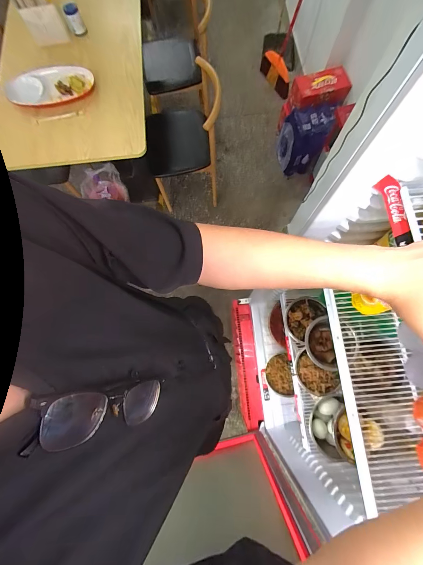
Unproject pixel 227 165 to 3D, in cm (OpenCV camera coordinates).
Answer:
(10.1, -76.0, 168.7)

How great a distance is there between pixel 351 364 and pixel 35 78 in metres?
1.439

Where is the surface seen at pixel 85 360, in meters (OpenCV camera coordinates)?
(-0.120, 0.075, 0.245)

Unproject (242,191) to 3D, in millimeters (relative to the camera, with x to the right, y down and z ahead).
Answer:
(216, -627, 1792)

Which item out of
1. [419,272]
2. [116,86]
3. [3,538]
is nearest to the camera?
[3,538]

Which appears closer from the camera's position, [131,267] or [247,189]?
[131,267]

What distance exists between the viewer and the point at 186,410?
0.354 meters

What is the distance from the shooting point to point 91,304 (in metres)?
0.269

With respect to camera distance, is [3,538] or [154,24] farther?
[154,24]

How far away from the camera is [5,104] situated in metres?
0.950

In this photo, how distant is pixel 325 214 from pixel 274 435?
2.957ft

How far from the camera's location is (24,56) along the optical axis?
3.403 feet

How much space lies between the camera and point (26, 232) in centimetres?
24.7

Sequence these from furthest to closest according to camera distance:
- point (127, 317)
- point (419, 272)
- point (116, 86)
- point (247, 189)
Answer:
point (247, 189)
point (116, 86)
point (127, 317)
point (419, 272)

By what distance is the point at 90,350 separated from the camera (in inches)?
10.03

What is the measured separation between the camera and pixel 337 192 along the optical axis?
35.1 centimetres

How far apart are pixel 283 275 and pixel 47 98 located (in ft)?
3.795

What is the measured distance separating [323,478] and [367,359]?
0.332 m

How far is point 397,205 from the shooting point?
12.28 inches

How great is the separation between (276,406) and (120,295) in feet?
3.102

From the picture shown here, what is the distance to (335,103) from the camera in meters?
1.466

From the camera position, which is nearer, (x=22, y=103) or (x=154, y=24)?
(x=22, y=103)

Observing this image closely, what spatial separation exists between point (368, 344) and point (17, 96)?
1456 millimetres
